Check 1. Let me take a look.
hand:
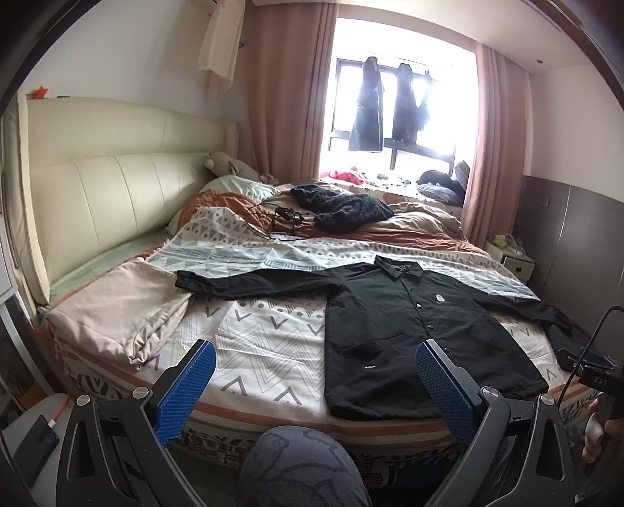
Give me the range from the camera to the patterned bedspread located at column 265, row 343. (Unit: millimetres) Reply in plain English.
429 mm from the camera.
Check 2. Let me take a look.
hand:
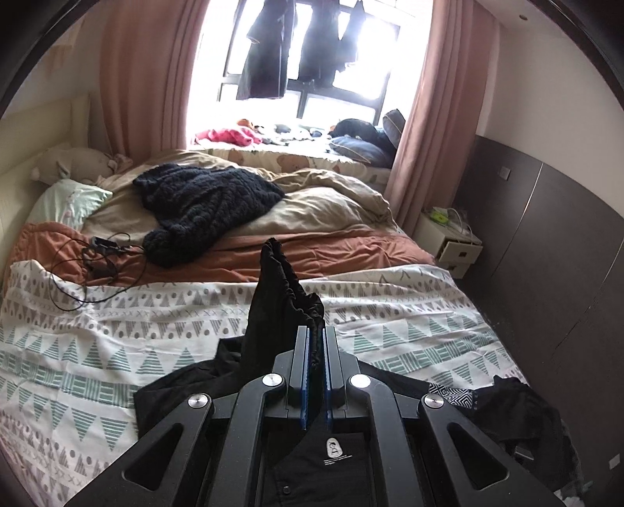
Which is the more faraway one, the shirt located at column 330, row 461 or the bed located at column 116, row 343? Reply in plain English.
That would be the bed.
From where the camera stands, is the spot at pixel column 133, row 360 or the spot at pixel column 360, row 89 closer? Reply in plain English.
I'd say the spot at pixel column 133, row 360.
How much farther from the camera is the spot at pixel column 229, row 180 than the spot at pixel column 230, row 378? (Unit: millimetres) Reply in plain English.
Something like 403 mm.
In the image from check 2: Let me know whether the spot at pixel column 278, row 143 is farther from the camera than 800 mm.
yes
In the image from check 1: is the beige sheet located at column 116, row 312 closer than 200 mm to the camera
no
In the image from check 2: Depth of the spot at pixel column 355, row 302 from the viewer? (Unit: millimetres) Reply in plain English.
Estimated at 638 mm.
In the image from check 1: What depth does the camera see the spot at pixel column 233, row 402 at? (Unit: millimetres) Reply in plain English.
The depth is 294 mm.
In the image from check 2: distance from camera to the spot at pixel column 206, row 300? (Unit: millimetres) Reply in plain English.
The spot at pixel column 206, row 300 sits about 543 mm away.
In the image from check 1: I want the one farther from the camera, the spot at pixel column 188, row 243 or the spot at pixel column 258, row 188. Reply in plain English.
That would be the spot at pixel column 258, row 188.
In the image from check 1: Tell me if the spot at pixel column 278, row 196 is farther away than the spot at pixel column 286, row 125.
no
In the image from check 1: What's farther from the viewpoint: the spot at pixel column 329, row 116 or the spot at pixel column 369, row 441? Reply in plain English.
The spot at pixel column 329, row 116, by depth.
